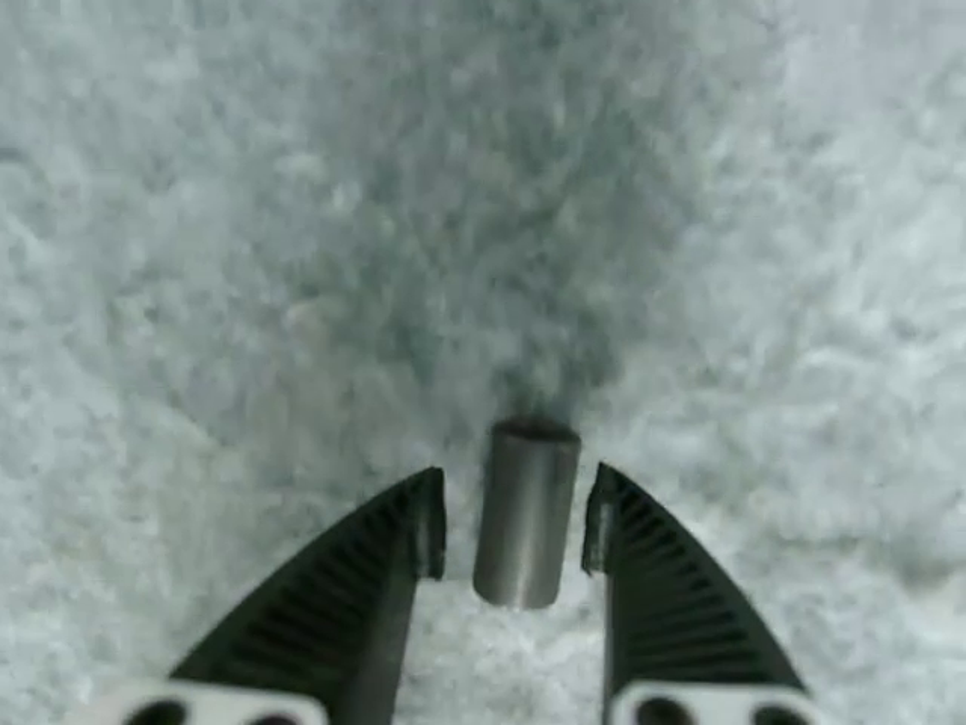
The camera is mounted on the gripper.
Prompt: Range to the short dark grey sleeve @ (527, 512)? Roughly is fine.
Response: 13 cm

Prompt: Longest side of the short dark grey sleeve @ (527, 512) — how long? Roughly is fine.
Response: 4 cm

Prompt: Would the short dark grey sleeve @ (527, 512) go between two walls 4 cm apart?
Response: yes

